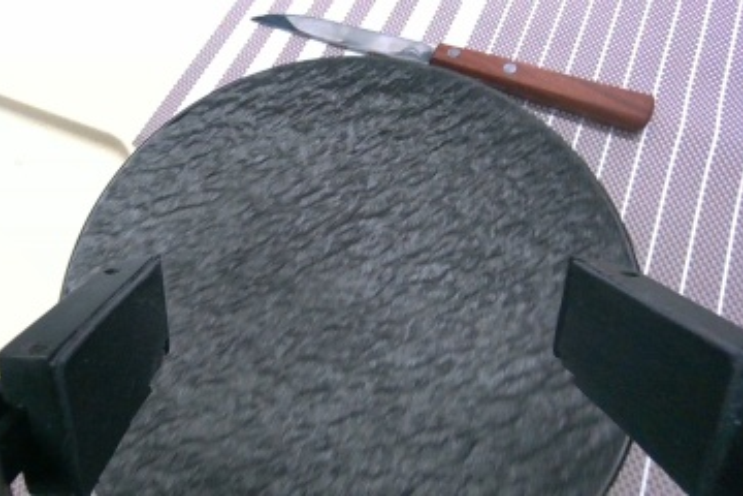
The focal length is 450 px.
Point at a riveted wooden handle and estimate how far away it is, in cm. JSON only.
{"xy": [620, 108], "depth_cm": 18.7}
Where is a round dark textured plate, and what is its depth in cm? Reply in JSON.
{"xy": [366, 209], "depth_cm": 18.3}
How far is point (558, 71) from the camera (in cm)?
21.0
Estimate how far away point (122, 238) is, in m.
0.18
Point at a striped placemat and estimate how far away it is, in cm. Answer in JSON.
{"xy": [671, 48], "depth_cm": 20.8}
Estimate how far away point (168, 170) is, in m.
0.19
